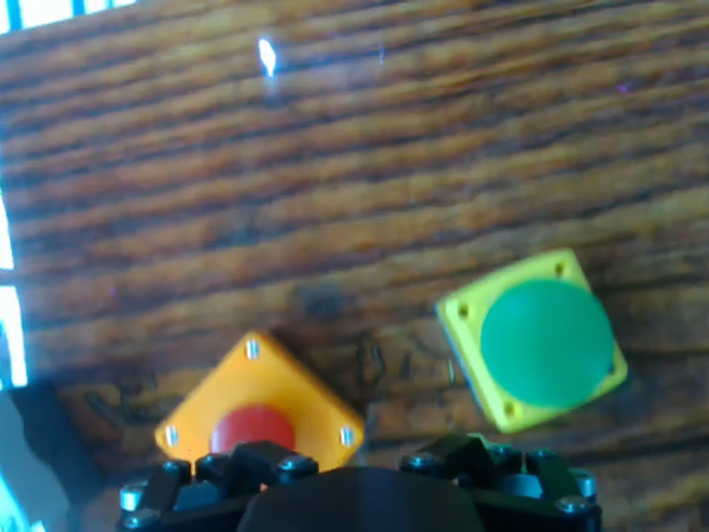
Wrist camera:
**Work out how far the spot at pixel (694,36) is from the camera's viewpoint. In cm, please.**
39.5 cm

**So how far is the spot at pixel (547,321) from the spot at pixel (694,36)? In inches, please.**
8.5 in

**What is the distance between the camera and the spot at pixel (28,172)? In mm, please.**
408 mm

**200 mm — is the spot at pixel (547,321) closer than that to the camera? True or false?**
false

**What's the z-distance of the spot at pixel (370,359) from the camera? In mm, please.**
394 mm

